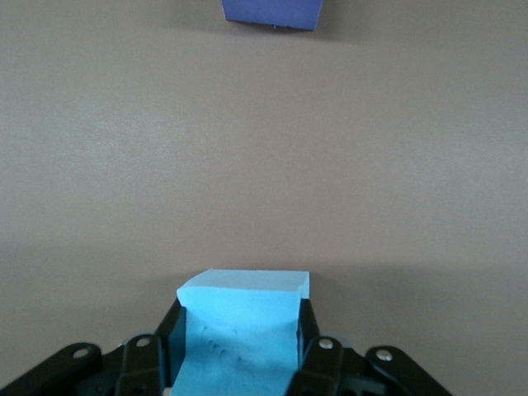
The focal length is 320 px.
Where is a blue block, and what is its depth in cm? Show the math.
Location: (299, 14)
Edges: (224, 15), (318, 15)
Span in pixels = 318 - 224 = 94 px
Physical span ~ 5.8 cm
Distance from the camera = focal length * physical span / span in pixels = 320 * 5.8 / 94 = 19.7 cm
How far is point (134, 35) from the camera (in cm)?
20.1
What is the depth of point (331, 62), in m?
0.202
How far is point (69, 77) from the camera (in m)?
0.200
